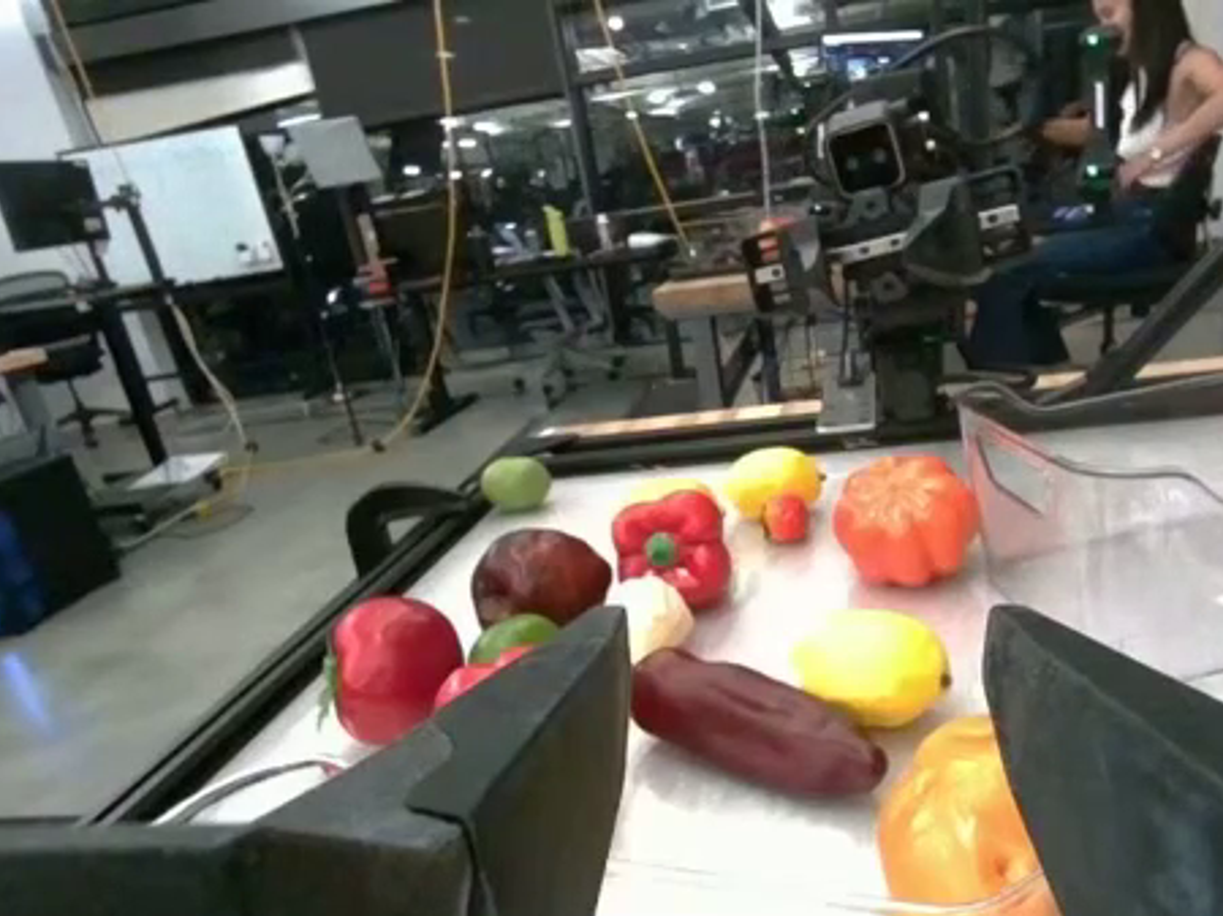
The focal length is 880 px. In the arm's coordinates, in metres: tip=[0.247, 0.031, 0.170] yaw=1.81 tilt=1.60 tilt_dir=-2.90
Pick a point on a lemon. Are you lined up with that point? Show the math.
Lemon: at (871, 664)
Spot straight below the gripper: below the picture
Offset right in the picture: about 0.032 m
Offset up in the picture: about 0.244 m
Picture right, in the arm's axes = (cos(yaw), sin(yaw)) = (cos(1.81), sin(1.81)) = (-0.237, 0.972)
Picture up, in the arm's axes = (-sin(yaw), cos(yaw)) = (-0.972, -0.237)
Move = offset right * picture right + offset up * picture up = 0.032 * (-0.237, 0.972) + 0.244 * (-0.972, -0.237) = (-0.245, -0.027) m
New position = tip + move = (0.247, 0.031) + (-0.245, -0.027) = (0.002, 0.004) m
Distance to move = sqrt((-0.245)^2 + (-0.027)^2) = 0.246 m
Lined up (within 0.02 m)? 0.246 >= 0.02, so no
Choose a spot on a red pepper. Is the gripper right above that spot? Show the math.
Red pepper: at (672, 547)
Spot straight below the gripper: below the picture
Offset right in the picture: about -0.060 m
Offset up in the picture: about 0.362 m
Picture right, in the arm's axes = (cos(yaw), sin(yaw)) = (cos(1.81), sin(1.81)) = (-0.237, 0.972)
Picture up, in the arm's axes = (-sin(yaw), cos(yaw)) = (-0.972, -0.237)
Move = offset right * picture right + offset up * picture up = -0.060 * (-0.237, 0.972) + 0.362 * (-0.972, -0.237) = (-0.338, -0.144) m
New position = tip + move = (0.247, 0.031) + (-0.338, -0.144) = (-0.091, -0.113) m
Distance to move = sqrt((-0.338)^2 + (-0.144)^2) = 0.367 m
Lined up (within 0.02 m)? 0.367 >= 0.02, so no
